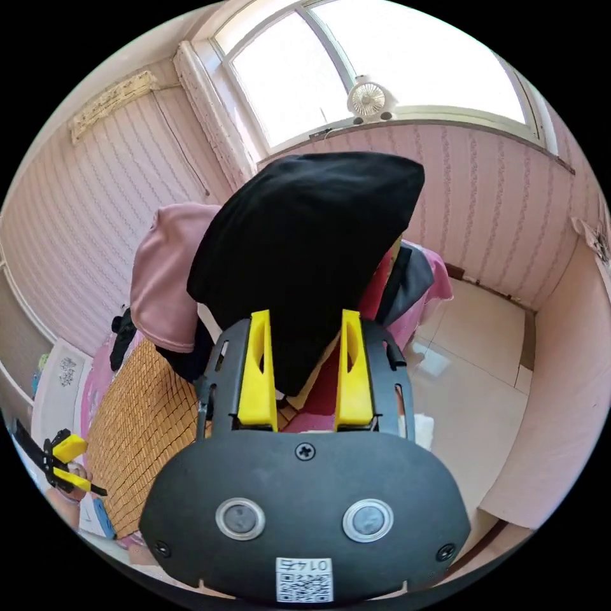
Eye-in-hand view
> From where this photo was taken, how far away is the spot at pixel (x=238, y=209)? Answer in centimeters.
15.9 centimeters
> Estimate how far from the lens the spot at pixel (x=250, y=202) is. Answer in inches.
6.1 inches
